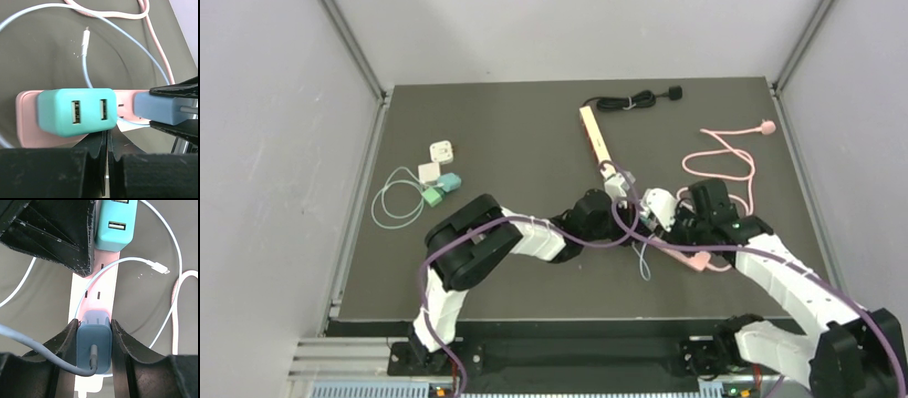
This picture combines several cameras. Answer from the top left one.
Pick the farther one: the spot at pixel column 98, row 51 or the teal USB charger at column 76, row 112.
Looks like the spot at pixel column 98, row 51.
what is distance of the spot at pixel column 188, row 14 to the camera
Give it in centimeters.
Close to 43.5 cm.
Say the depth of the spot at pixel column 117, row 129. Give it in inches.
About 4.4 in.
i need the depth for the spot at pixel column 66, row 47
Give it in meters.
Its depth is about 0.174 m.
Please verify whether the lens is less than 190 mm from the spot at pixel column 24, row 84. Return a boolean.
True
